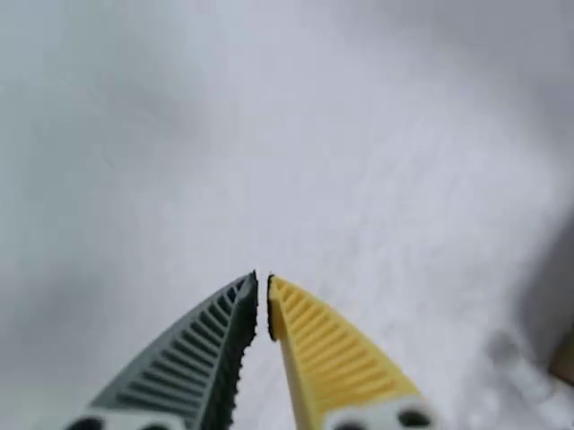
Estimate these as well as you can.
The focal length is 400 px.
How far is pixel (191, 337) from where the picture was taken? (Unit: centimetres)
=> 9.9
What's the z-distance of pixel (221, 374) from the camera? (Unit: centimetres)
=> 9.3
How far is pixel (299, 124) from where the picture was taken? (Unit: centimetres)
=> 25.2
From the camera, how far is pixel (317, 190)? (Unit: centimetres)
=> 24.8
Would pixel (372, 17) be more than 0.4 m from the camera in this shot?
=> No
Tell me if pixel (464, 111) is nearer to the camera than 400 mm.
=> Yes
